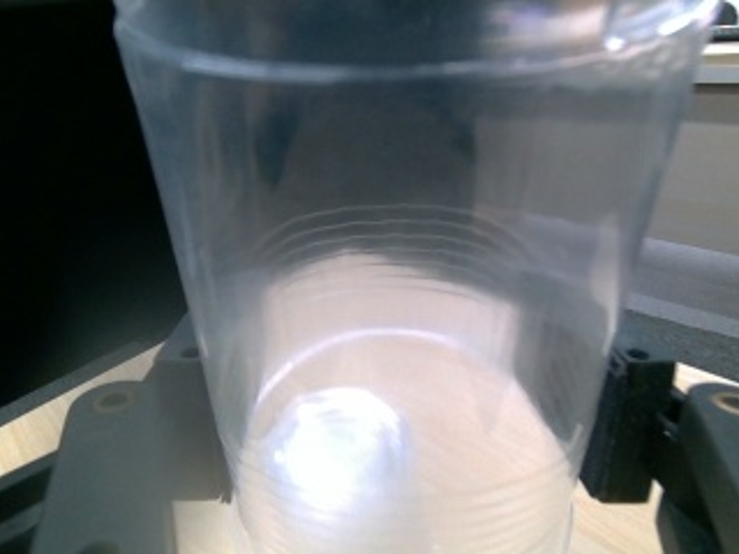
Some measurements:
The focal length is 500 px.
Does the gap between the lens and point (72, 197) exceed 200 cm? Reply YES or NO.
Answer: NO
what is distance between point (624, 455) and point (72, 197)
Roughly is fine.
Answer: approximately 88 cm
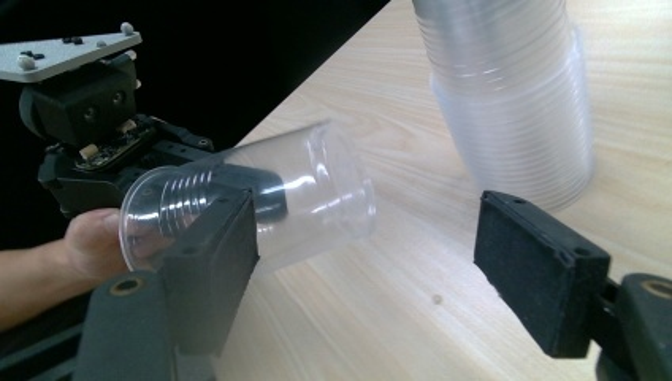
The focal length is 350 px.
Does the gap between the lens and point (149, 273) exceed 2.9 cm? Reply YES or NO.
Answer: YES
what is distance between point (666, 248) and point (512, 343)
Roughly is fine.
Answer: approximately 9 cm
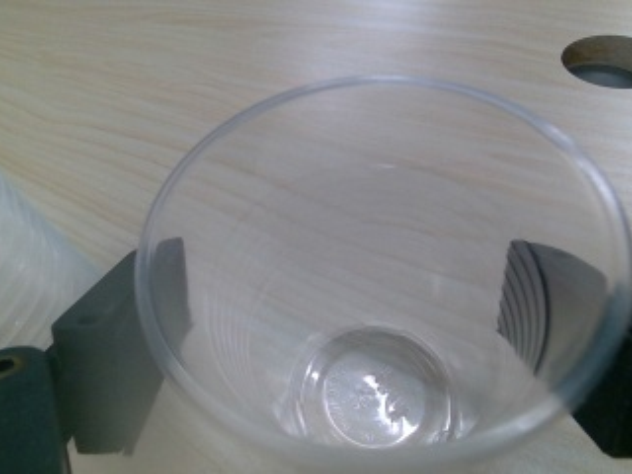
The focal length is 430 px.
Does the gap between the lens and point (623, 338) exceed 17 cm? Reply YES or NO.
Answer: NO
what is distance between point (222, 83) and point (413, 68)
Roughly is fine.
Answer: approximately 11 cm
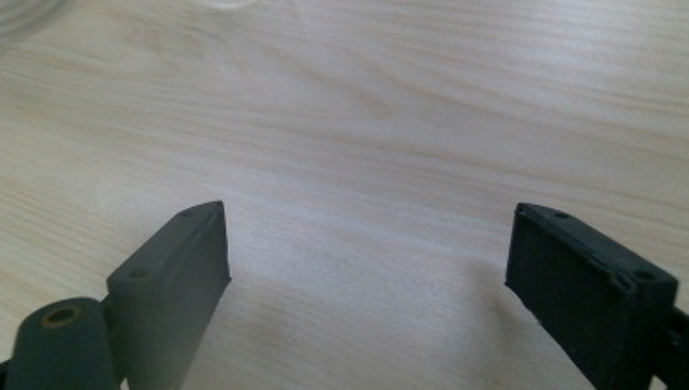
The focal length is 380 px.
Does the gap between the lens and point (288, 173) exceed 20 cm? Reply YES or NO.
Answer: NO
what is distance between point (537, 212) and point (525, 150)
Roughly is fine.
Answer: approximately 6 cm
